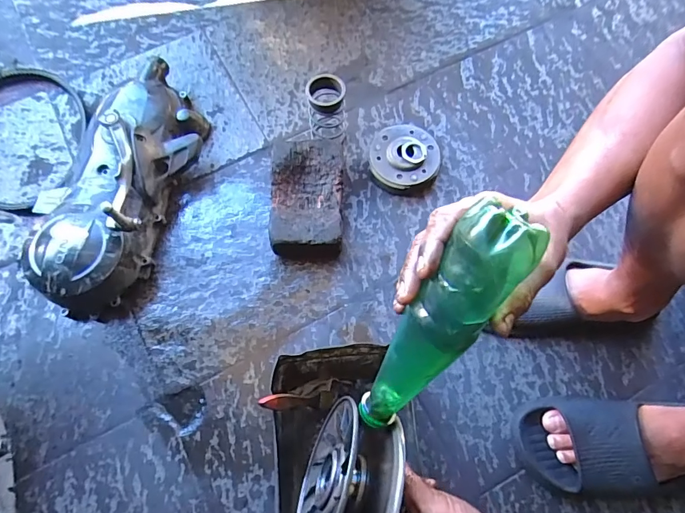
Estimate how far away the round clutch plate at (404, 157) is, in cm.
67.8
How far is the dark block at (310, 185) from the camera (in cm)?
63.9
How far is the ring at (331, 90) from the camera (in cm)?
61.3
